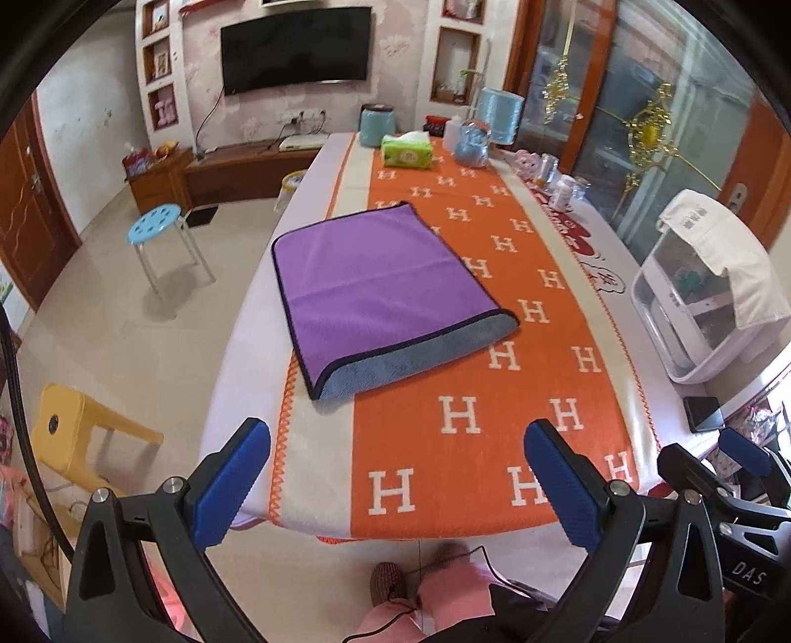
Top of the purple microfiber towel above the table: 3.0cm
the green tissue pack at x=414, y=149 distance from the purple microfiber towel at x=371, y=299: 53.1cm
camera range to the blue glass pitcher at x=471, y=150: 76.5cm
